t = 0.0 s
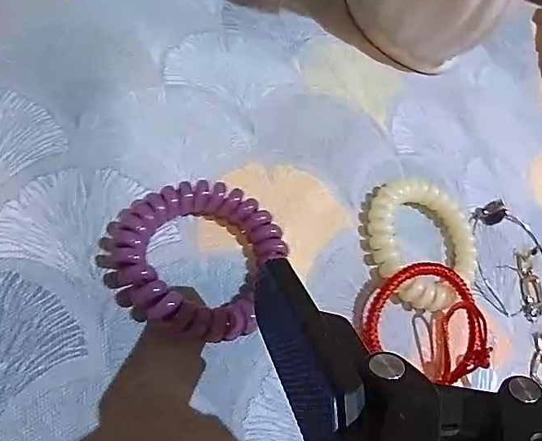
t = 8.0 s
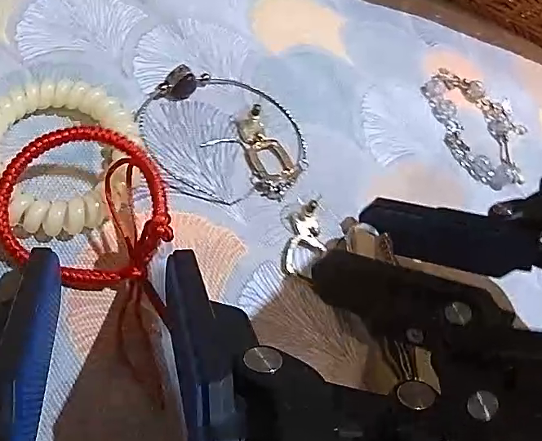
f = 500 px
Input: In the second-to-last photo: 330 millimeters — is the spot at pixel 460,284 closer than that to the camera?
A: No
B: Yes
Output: B
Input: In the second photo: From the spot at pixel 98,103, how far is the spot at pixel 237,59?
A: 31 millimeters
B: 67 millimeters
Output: B
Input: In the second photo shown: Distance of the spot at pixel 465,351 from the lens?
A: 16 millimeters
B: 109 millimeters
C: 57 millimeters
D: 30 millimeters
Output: B
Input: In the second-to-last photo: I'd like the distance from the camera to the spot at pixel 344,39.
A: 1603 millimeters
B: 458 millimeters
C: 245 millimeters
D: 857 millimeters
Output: C
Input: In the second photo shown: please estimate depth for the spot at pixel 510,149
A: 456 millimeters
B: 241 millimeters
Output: B
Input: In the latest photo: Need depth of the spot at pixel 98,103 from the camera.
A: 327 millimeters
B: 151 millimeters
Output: B
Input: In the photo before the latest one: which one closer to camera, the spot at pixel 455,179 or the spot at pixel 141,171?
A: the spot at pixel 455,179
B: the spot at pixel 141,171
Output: B
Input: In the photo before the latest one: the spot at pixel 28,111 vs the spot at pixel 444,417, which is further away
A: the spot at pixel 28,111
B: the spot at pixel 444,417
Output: A
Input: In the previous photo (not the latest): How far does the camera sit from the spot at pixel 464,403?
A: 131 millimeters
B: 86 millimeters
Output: B
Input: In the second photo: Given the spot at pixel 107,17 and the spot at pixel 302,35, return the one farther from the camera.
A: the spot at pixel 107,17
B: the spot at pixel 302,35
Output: B
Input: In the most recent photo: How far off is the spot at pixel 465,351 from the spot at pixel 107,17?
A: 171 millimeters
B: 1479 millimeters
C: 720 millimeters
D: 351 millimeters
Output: A
